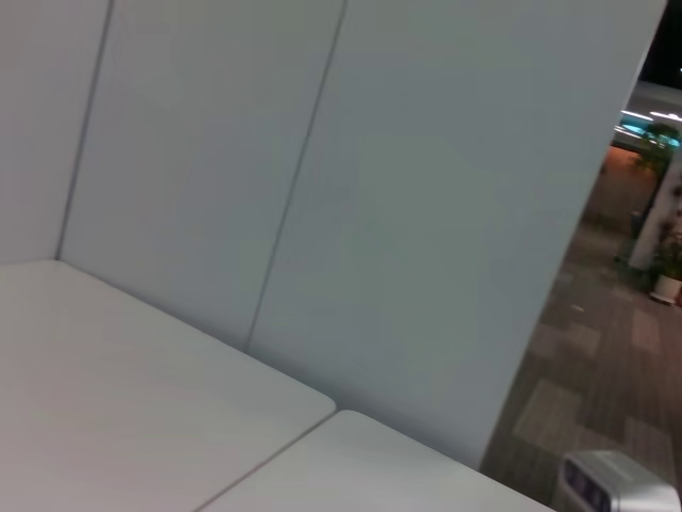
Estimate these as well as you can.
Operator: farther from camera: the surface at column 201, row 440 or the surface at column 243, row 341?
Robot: the surface at column 243, row 341
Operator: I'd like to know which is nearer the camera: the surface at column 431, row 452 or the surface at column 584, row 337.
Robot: the surface at column 431, row 452
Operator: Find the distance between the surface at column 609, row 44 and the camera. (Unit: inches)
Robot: 30.0 inches
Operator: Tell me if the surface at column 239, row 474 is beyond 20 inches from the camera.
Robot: yes
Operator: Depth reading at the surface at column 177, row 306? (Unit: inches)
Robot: 41.9 inches
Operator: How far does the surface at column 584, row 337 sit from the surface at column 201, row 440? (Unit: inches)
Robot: 162.9 inches
